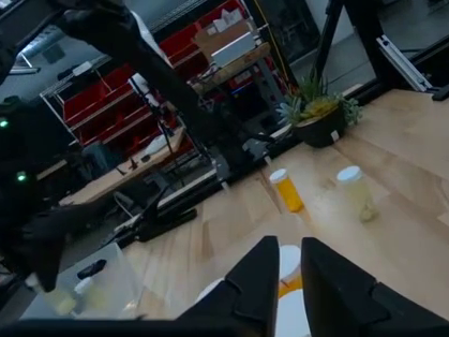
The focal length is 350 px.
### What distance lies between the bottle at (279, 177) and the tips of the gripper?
37.9 centimeters

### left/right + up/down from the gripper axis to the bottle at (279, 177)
right 0.9 centimeters and down 8.6 centimeters

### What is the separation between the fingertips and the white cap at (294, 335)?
12.6 centimeters

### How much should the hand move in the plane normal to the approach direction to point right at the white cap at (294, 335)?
right 0.8 centimeters and down 10.0 centimeters

